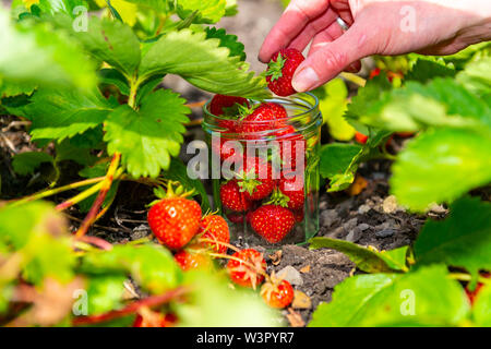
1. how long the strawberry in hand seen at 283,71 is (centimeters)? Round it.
4
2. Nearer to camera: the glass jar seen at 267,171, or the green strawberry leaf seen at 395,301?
green strawberry leaf
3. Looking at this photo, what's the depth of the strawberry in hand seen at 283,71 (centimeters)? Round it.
57
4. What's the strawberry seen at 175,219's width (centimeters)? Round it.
3
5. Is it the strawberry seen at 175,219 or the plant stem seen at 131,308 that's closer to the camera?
plant stem
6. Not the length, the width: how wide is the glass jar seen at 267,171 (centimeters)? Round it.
8
